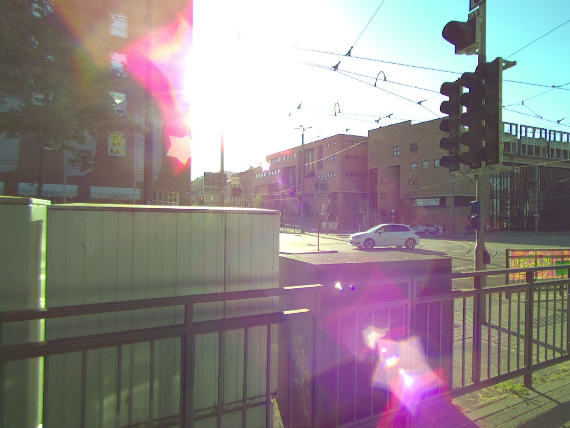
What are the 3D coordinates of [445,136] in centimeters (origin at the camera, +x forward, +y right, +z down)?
(507, 238, -110)

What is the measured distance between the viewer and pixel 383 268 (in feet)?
37.0

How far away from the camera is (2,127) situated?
12239 mm

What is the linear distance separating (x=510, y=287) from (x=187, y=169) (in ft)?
80.4

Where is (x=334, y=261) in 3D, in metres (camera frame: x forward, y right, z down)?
(12.91, 1.85, 1.71)

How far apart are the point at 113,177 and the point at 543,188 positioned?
71.5 m

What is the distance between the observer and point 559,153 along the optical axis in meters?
71.3

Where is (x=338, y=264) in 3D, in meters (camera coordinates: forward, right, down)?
(12.38, 1.93, 1.72)

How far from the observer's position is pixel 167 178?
2750cm

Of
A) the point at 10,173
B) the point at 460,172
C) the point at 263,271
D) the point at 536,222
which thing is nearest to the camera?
the point at 460,172

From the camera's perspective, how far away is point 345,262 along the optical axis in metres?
12.7

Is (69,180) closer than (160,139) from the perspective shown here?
Yes

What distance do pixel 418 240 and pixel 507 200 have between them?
175ft

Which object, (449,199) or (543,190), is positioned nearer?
(449,199)

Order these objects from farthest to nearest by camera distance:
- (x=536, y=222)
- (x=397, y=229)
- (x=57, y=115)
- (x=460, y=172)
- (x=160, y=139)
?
1. (x=536, y=222)
2. (x=160, y=139)
3. (x=397, y=229)
4. (x=57, y=115)
5. (x=460, y=172)

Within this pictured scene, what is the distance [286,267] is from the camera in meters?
11.4

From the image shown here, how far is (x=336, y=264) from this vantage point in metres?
12.4

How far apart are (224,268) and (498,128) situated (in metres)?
8.83

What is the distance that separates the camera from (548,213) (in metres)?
63.6

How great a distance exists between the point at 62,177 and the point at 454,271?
24.9 meters

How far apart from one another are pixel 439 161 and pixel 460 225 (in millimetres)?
62248

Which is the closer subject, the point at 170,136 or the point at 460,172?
the point at 460,172

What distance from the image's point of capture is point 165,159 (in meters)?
27.5
